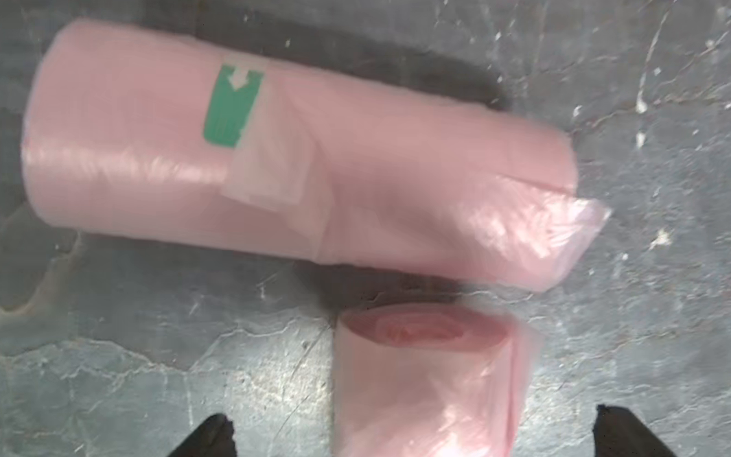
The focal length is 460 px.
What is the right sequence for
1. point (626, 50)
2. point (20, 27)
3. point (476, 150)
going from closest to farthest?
1. point (476, 150)
2. point (20, 27)
3. point (626, 50)

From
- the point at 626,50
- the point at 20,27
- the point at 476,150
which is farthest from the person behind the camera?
the point at 626,50

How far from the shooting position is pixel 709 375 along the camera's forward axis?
18.6 cm

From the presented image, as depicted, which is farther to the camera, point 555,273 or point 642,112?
point 642,112

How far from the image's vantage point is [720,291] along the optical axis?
0.597ft

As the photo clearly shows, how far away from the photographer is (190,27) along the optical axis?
148mm

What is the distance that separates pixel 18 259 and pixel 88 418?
2.00 inches

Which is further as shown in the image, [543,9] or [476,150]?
[543,9]

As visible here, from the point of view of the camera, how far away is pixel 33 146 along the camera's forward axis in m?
0.11

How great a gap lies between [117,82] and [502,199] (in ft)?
0.31

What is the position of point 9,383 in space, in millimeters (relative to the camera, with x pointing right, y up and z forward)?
(-106, -42, 157)

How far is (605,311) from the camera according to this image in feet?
0.58

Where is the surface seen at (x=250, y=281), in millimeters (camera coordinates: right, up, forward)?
(-37, -16, 161)

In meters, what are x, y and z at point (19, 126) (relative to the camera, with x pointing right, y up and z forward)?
(-0.101, 0.029, 0.148)

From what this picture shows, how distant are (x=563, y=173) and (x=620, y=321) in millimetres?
92

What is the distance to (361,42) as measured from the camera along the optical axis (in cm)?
15.4

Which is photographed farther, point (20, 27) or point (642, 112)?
point (642, 112)

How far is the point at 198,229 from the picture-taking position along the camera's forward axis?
11.8cm

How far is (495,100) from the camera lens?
0.16 meters

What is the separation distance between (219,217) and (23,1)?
94 mm

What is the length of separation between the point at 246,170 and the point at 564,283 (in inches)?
5.07

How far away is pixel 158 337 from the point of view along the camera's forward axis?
0.16 m

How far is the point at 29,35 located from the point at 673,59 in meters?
0.22
